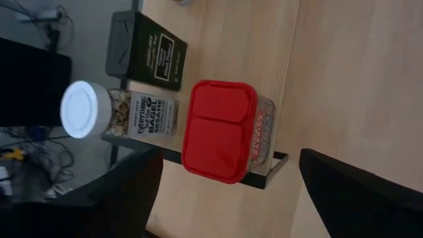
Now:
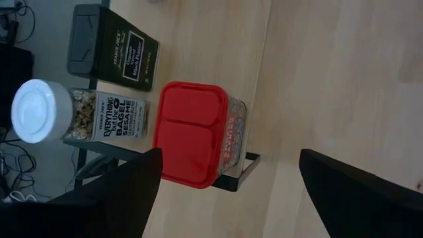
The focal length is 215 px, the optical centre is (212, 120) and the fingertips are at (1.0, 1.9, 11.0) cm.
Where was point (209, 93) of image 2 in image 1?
[238, 90]
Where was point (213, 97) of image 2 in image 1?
[242, 94]
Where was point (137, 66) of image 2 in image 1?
[168, 67]
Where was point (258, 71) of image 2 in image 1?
[286, 69]
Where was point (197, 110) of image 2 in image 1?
[226, 107]
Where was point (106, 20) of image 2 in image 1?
[140, 25]
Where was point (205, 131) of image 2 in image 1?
[235, 127]
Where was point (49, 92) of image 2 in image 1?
[92, 92]
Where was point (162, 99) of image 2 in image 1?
[193, 97]
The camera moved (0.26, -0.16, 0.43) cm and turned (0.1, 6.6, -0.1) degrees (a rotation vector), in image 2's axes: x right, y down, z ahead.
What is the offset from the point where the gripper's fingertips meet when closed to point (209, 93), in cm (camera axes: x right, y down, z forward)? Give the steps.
Match in image 1: (238, 90)
Lens distortion: small
Without the rotation = (238, 90) rotated by (-0.1, -6.6, 0.1) degrees = (213, 91)
Shift in x = 213 - 209 = 4 px, too small to triangulate
Estimated depth ≈ 13.2 cm
Right of the camera = (x - centre x) * depth / focal length = (209 - 212) * 13.2 / 215 = -0.2 cm
Down from the camera = (y - centre y) * depth / focal length = (93 - 120) * 13.2 / 215 = -1.7 cm
Offset = (right, down, depth) - fingertips = (-0.2, -1.7, 13.2) - (1.0, 1.9, 11.0) = (-1.2, -3.6, 2.2) cm
Between the fingers? no
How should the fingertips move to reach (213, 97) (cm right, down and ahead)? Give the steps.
Match in image 1: (242, 94)
Lens distortion: small
Without the rotation = (242, 94) rotated by (-0.1, -6.6, 0.1) degrees = (217, 95)
Shift in x = 217 - 213 = 4 px, too small to triangulate
Estimated depth ≈ 13.1 cm
Right of the camera = (x - centre x) * depth / focal length = (213 - 212) * 13.1 / 215 = 0.1 cm
Down from the camera = (y - centre y) * depth / focal length = (97 - 120) * 13.1 / 215 = -1.4 cm
Offset = (right, down, depth) - fingertips = (0.1, -1.4, 13.1) - (1.0, 1.9, 11.0) = (-0.9, -3.3, 2.1) cm
Between the fingers? no
